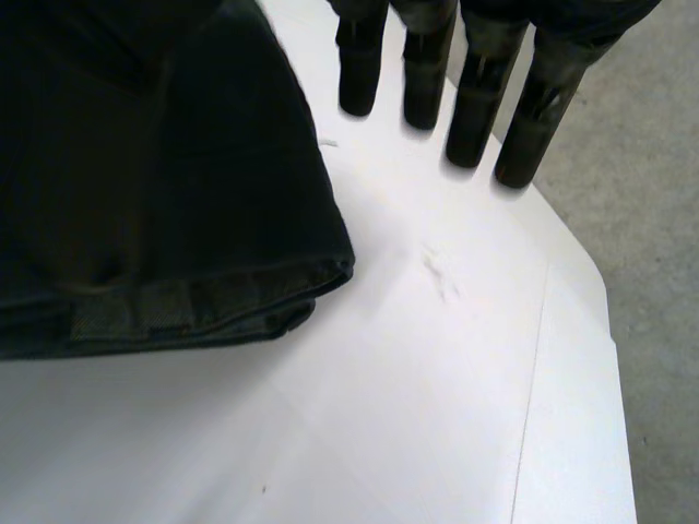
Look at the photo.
depth gap pixel (x=345, y=198) vs pixel (x=379, y=396) = 0.063 metres
pixel (x=528, y=314) observed depth = 0.368 metres
distance between pixel (x=345, y=198) and pixel (x=528, y=314) = 0.203 metres
measured depth of pixel (x=403, y=261) = 0.279 metres
depth at pixel (x=567, y=357) = 0.381 metres
estimated 3D distance, pixel (x=403, y=261) to pixel (x=379, y=396) = 0.099 metres
pixel (x=591, y=258) compared to pixel (x=490, y=502), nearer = pixel (x=490, y=502)
distance pixel (x=591, y=258) to pixel (x=490, y=502) = 0.507 metres
